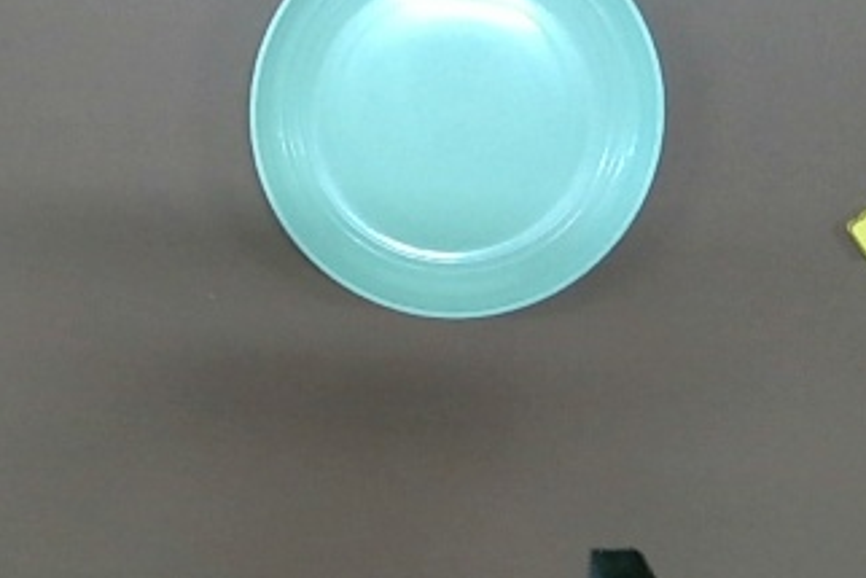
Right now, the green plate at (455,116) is 36.9 cm from the gripper tips.
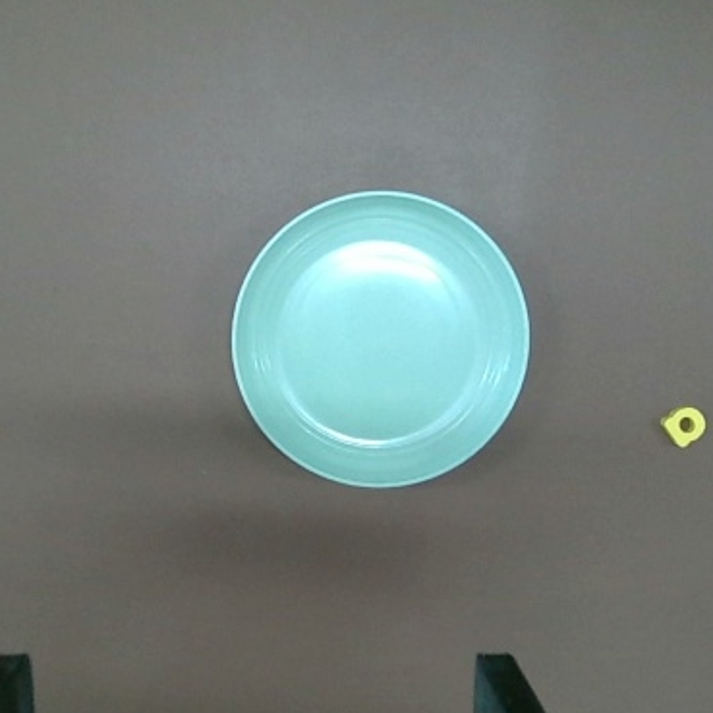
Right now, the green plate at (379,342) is 36.9 cm from the gripper tips.
